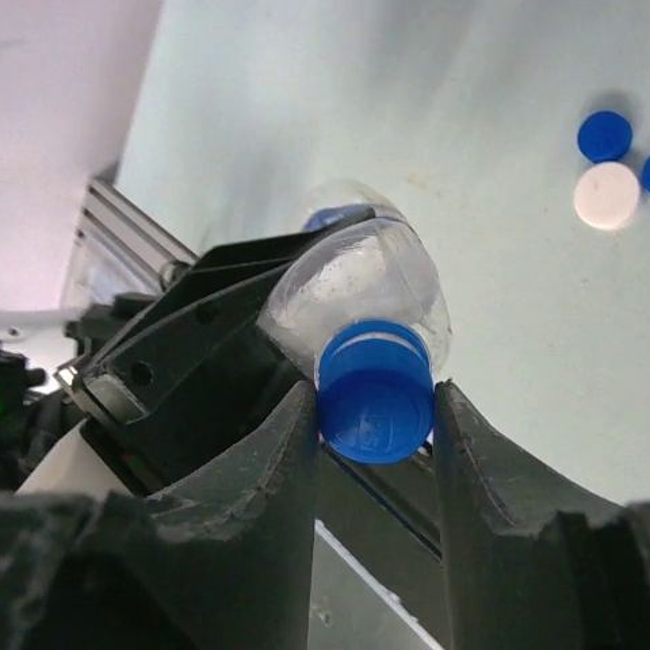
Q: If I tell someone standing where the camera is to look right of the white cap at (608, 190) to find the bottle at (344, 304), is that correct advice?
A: No.
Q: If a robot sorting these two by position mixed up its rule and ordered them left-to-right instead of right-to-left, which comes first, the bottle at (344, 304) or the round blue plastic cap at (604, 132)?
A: The bottle.
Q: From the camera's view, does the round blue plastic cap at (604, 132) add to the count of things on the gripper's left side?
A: No.
